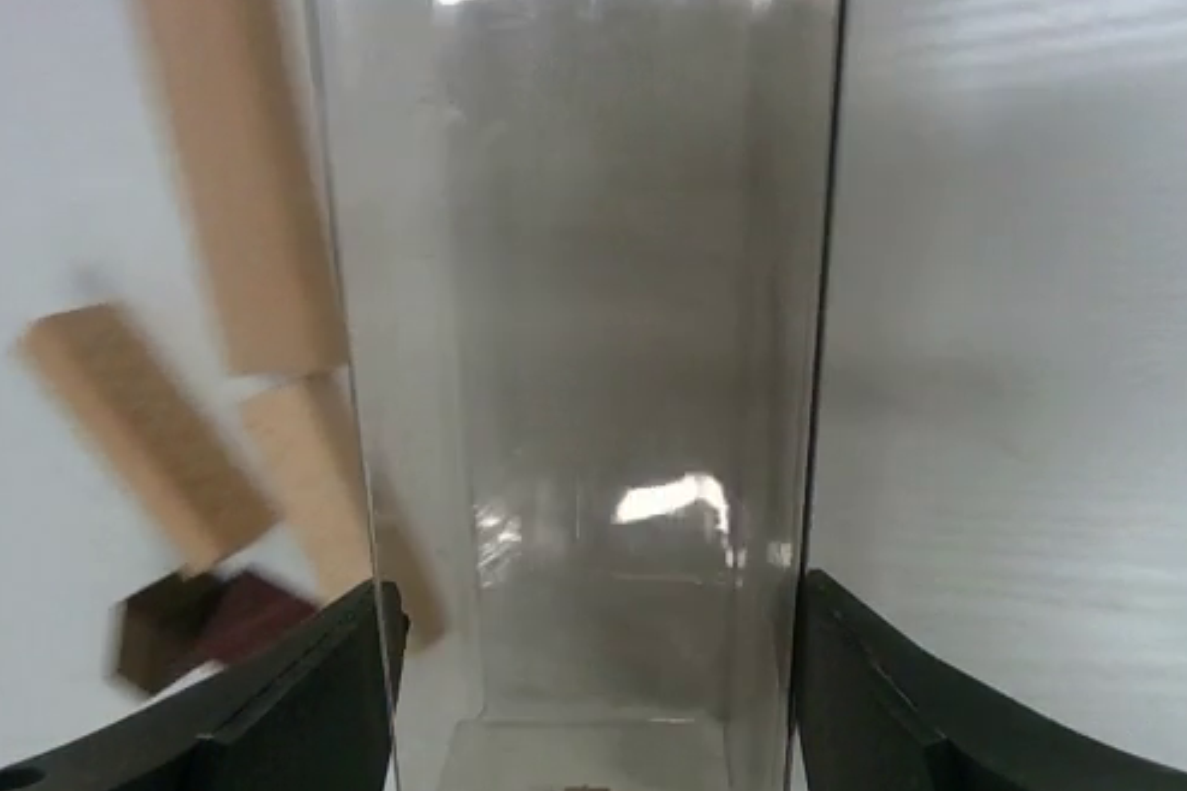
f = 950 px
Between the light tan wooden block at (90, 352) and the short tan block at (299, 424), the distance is 0.066 m.
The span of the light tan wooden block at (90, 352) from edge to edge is 0.026 m.
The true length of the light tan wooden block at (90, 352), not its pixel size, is 0.076 m.
